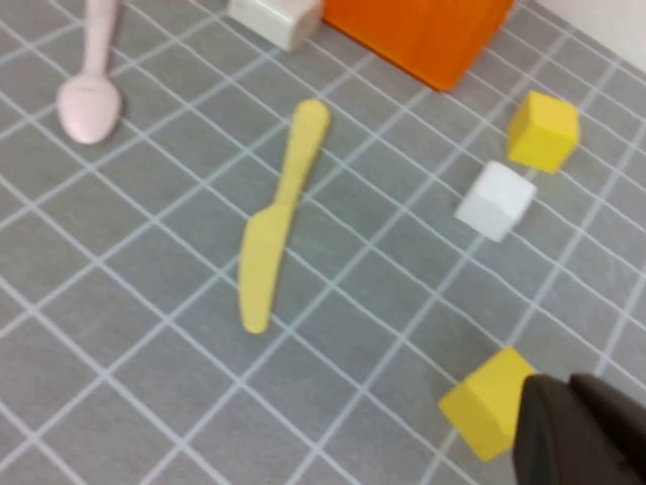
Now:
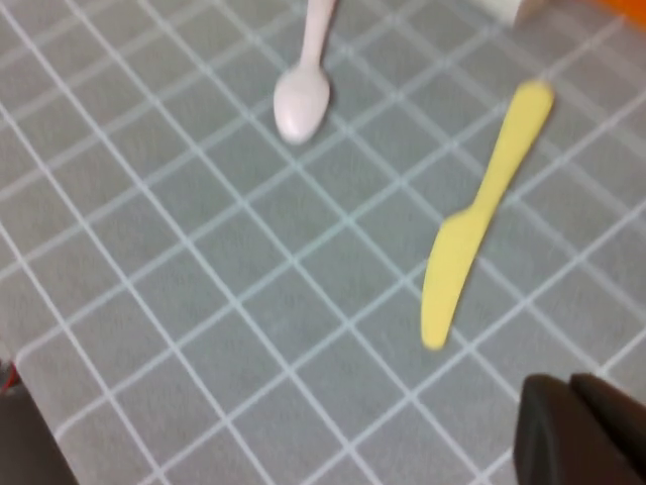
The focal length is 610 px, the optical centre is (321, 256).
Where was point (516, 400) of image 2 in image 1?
[335, 371]
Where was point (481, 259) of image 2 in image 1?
[289, 249]
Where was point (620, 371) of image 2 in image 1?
[417, 336]
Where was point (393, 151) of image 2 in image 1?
[192, 155]
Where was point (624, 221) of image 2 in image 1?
[399, 213]
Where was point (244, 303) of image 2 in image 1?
[44, 310]
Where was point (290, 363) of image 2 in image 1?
[105, 366]
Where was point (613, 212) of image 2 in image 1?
[389, 207]
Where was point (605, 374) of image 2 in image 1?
[404, 338]
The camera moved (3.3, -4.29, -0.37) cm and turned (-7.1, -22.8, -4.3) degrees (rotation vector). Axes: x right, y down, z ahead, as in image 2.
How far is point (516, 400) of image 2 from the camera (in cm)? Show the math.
Same point in image 1: (335, 371)
Lens distortion: small
Without the rotation = (335, 371) rotated by (7.1, 22.8, 4.3) degrees = (585, 311)
Shift in y = 311 − 400 = -89 px
Pixels from centre = 311 − 256 = 55 px
Depth = (focal length × move down − pixels from centre × move ahead) ÷ shift = (610 × (-4.29) − 55 × (-0.37)) ÷ (-89) = (-2616.9 − (-20.35)) ÷ (-89) = -2596.55 ÷ (-89) = 29.2 cm
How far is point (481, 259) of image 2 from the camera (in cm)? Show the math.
Same point in image 1: (289, 249)
Lens distortion: small
Without the rotation = (289, 249) rotated by (7.1, 22.8, 4.3) degrees = (545, 176)
Shift in y = 176 − 259 = -83 px
Pixels from centre = 176 − 256 = -80 px
Depth = (focal length × move down − pixels from centre × move ahead) ÷ shift = (610 × (-4.29) − (-80) × (-0.37)) ÷ (-83) = (-2616.9 − 29.6) ÷ (-83) = -2646.5 ÷ (-83) = 31.9 cm
